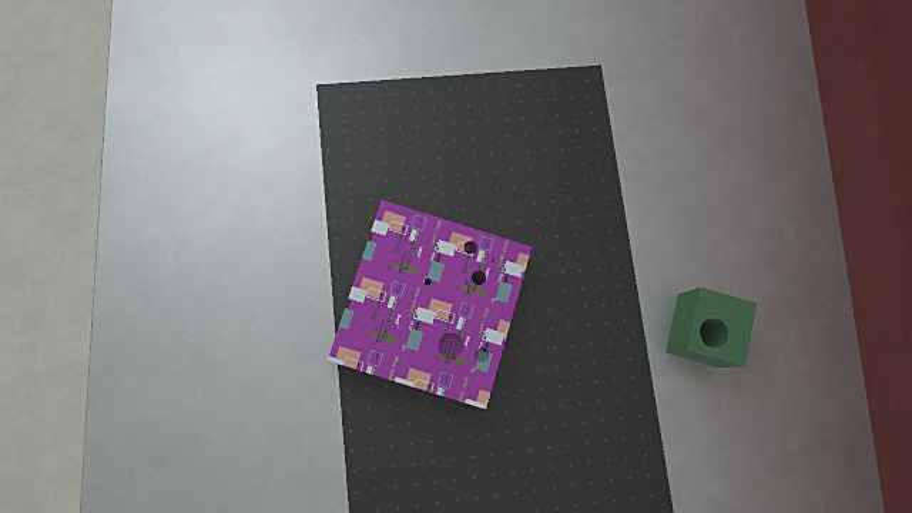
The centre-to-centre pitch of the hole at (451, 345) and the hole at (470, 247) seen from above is 4 inches.
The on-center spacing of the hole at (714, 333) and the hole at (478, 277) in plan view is 9 inches.
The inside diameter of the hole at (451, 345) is 1 inch.
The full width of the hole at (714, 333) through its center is 1 inch.
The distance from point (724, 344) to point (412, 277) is 12 inches.
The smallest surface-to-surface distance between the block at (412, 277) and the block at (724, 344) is 7 inches.
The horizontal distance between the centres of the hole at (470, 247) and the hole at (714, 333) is 10 inches.
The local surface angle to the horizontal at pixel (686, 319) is 90°.
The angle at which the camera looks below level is 78°.
